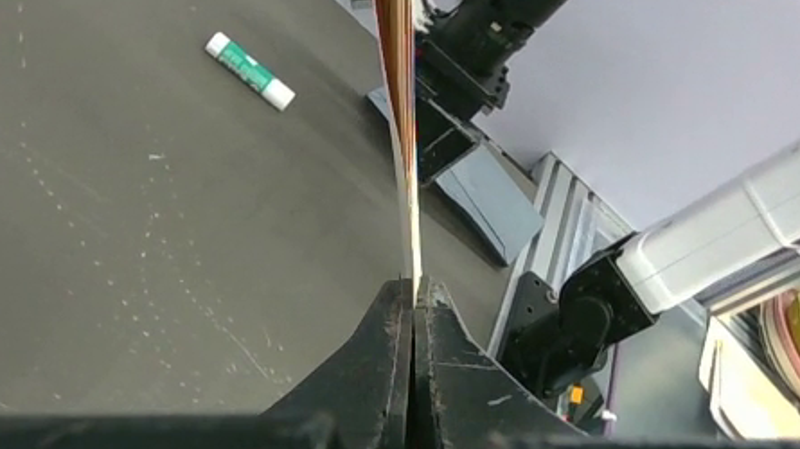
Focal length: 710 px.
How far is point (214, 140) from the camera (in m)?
0.548
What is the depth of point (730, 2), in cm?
69.9
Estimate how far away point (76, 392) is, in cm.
39.0
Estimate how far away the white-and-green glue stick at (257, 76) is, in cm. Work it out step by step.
Physical span ≈ 8.1 cm
Opposite edges: (213, 40), (289, 103)
Apparent span = √((289 - 213)² + (103 - 40)²) = 99 px
Distance = focal length · physical span / apparent span = 710 · 8.1 / 99 = 58.1 cm
